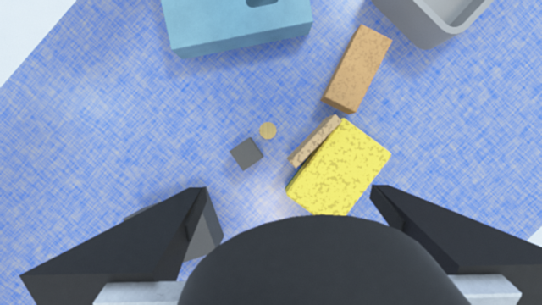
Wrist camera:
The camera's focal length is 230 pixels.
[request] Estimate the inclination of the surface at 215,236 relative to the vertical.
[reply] 2°.
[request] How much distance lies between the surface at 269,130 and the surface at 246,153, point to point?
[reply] 41 mm.
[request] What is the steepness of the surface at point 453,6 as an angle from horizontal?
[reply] 0°.
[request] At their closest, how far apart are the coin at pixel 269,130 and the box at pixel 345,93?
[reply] 58 mm.
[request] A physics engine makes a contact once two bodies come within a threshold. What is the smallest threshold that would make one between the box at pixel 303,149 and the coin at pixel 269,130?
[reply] 27 mm.
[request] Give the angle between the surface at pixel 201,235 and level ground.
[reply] 0°.
